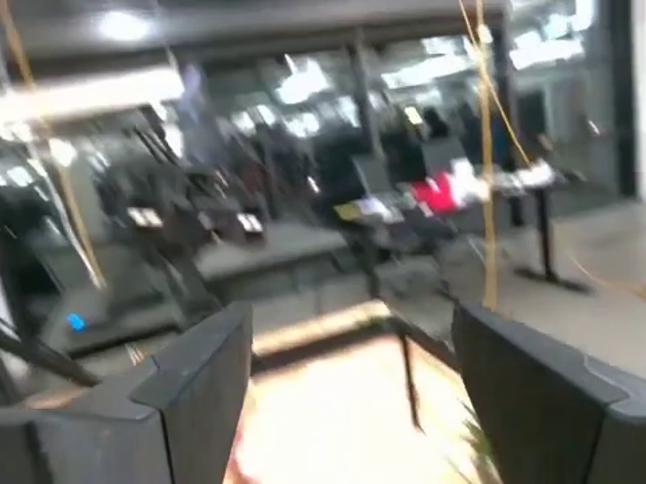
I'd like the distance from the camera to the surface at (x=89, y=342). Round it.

98 cm

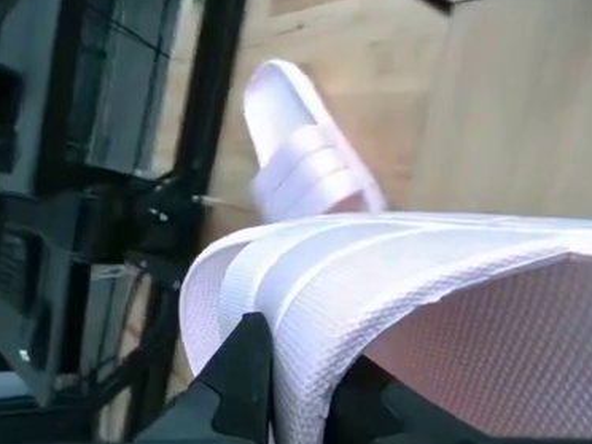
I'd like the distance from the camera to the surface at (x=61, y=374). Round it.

86 cm

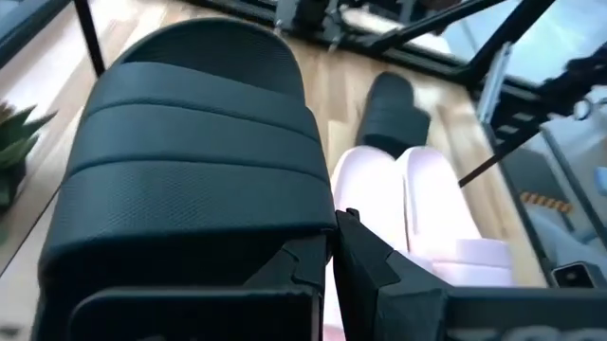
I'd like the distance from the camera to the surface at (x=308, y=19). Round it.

57 cm

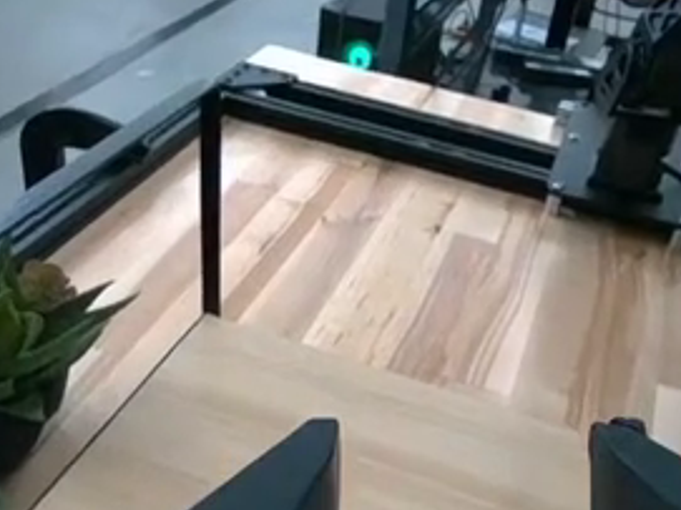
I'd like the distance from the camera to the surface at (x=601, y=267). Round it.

63 cm

